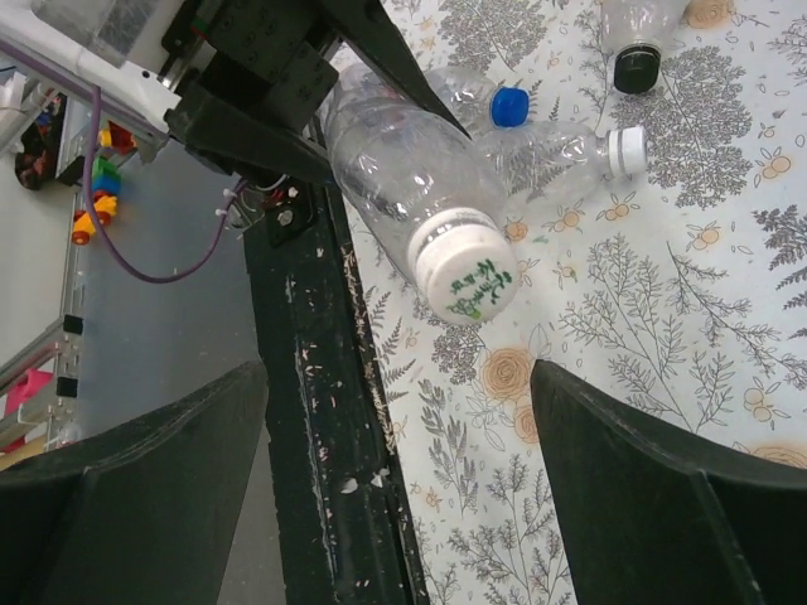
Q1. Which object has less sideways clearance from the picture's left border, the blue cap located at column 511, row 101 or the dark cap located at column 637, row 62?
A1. The blue cap.

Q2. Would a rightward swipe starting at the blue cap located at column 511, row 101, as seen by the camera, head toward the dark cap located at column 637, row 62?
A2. Yes.

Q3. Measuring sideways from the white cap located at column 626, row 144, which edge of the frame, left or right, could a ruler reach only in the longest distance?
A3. Left.

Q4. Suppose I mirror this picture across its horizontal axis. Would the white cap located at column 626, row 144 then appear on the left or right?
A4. Right.

